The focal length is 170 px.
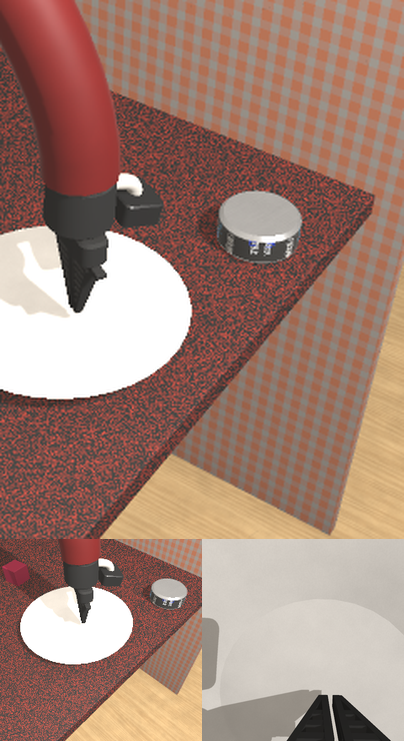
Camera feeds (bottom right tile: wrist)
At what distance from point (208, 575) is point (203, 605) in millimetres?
16

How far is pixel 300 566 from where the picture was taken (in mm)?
87

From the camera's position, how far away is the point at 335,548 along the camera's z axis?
8.1cm

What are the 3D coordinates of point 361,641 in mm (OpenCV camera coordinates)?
(36, 1, 100)

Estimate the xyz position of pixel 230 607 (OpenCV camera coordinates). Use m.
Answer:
(-0.041, -0.018, 0.097)

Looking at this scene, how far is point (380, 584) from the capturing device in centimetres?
8.7

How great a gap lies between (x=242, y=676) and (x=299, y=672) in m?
0.04

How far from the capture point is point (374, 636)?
98 millimetres

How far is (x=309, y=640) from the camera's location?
0.10 metres

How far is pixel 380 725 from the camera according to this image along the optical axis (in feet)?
0.37

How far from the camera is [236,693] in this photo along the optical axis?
0.374 ft

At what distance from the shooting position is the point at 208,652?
10.5 cm

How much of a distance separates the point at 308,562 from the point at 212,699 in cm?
10.6

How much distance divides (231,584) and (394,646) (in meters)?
0.10

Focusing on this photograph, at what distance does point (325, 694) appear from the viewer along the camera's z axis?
0.359ft

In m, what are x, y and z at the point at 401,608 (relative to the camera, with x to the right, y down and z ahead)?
(0.056, -0.018, 0.091)
